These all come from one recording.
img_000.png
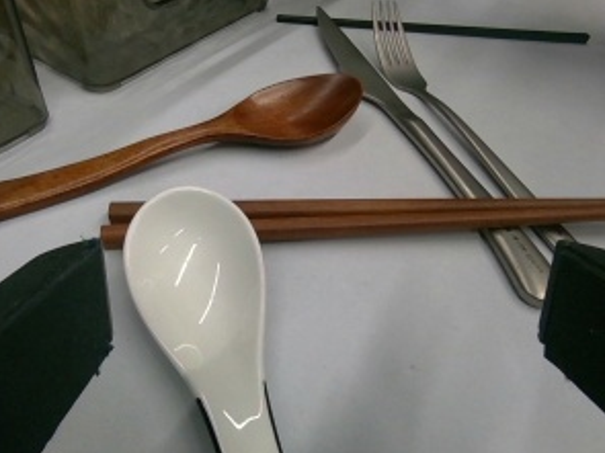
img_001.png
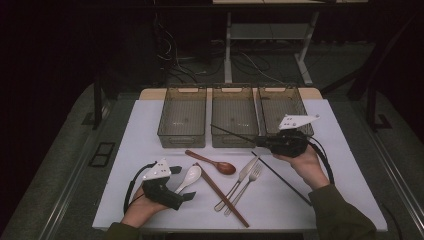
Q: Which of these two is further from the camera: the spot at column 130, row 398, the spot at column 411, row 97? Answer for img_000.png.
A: The spot at column 411, row 97 is further away.
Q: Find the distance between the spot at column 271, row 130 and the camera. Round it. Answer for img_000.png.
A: I'd say 20 cm.
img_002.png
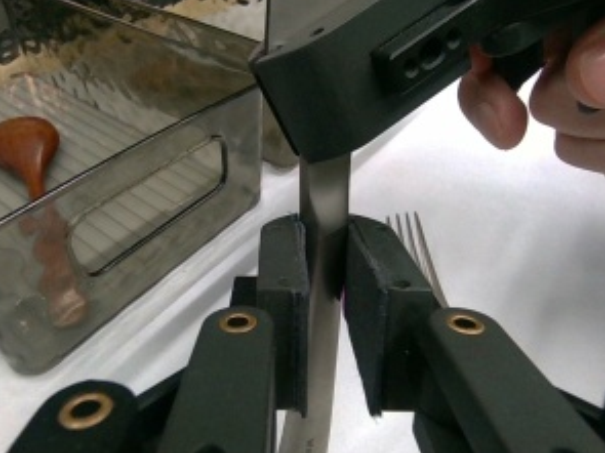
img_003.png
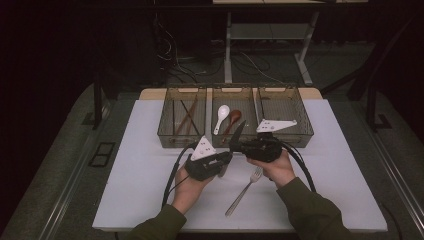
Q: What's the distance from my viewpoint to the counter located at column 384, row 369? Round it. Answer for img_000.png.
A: It's 14 cm away.
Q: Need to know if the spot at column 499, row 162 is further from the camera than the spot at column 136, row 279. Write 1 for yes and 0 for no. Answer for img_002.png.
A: 1
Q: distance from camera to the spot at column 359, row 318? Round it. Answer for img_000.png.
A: Approximately 15 cm.
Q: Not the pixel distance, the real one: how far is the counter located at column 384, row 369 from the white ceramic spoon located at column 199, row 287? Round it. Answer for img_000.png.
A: The distance is about 6 cm.
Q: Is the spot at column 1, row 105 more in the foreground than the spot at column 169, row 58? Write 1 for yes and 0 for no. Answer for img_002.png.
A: 0
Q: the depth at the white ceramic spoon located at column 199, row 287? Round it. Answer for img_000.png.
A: Somewhere near 14 cm.
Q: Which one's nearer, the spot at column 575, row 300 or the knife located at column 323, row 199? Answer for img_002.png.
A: That would be the knife located at column 323, row 199.
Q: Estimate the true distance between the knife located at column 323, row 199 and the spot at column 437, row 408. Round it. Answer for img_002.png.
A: Roughly 5 cm in a straight line.
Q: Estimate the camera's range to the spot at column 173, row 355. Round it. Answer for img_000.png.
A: It's roughly 12 cm from the lens.
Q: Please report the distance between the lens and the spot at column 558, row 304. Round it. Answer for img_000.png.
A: 8 cm from the camera.
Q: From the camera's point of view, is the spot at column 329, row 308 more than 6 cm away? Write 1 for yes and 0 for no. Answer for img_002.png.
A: 1
